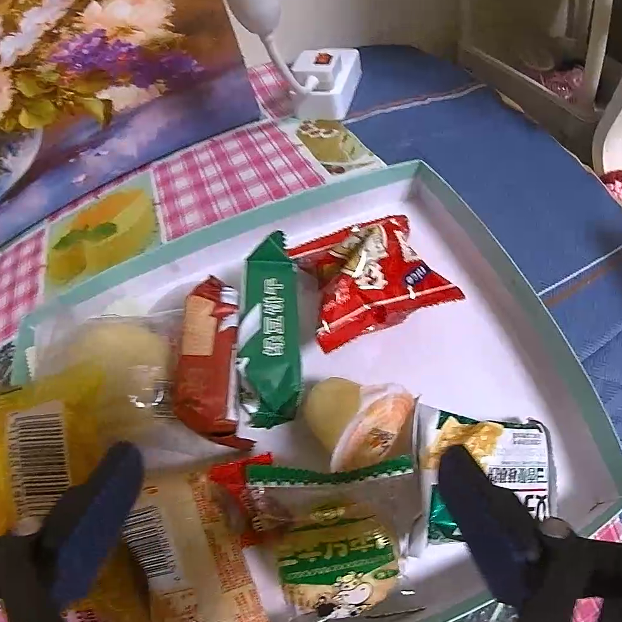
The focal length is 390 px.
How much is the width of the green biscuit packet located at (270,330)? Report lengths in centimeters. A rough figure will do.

3 centimeters or so.

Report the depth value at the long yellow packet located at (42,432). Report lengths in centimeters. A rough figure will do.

The depth is 12 centimeters.

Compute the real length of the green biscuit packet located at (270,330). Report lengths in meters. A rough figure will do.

That's around 0.09 meters.

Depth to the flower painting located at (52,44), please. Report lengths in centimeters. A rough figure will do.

Estimated at 22 centimeters.

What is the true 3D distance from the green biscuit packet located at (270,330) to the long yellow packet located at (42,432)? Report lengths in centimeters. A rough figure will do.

Best guess: 10 centimeters.

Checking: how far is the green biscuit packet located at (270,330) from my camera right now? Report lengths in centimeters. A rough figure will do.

Around 17 centimeters.

